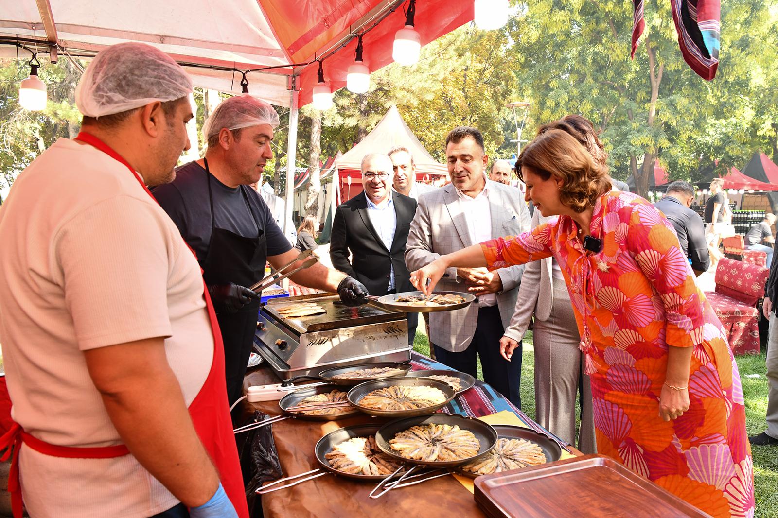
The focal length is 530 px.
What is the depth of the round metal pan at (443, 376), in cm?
225.4
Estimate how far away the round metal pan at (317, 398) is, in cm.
210.5
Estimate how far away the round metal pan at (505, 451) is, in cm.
173.1
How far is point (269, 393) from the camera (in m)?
2.20
